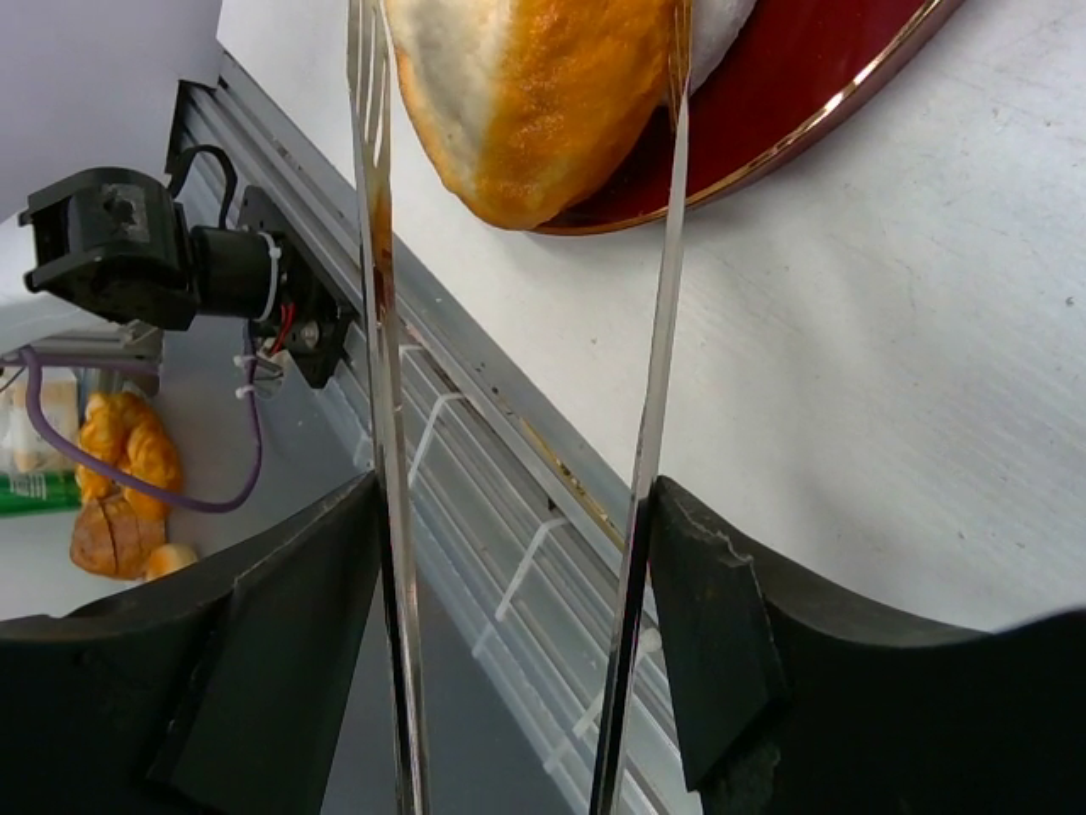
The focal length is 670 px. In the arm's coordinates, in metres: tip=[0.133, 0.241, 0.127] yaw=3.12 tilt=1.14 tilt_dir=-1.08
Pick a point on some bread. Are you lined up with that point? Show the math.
Bread: at (530, 94)
Going straight down, the gripper lands at: (764, 474)
Offset right in the picture ≈ -0.027 m
Offset up in the picture ≈ 0.111 m
Picture right, in the arm's axes = (cos(yaw), sin(yaw)) = (cos(3.12), sin(3.12)) = (-1.000, 0.022)
Picture up, in the arm's axes = (-sin(yaw), cos(yaw)) = (-0.022, -1.000)
Move = offset right * picture right + offset up * picture up = -0.027 * (-1.000, 0.022) + 0.111 * (-0.022, -1.000) = (0.025, -0.112) m
Goal = tip + move = (0.133, 0.241) + (0.025, -0.112) = (0.158, 0.129) m
Distance to move = sqrt(0.025^2 + (-0.112)^2) = 0.115 m
Lined up (within 0.02 m)? 0.115 >= 0.02, so no
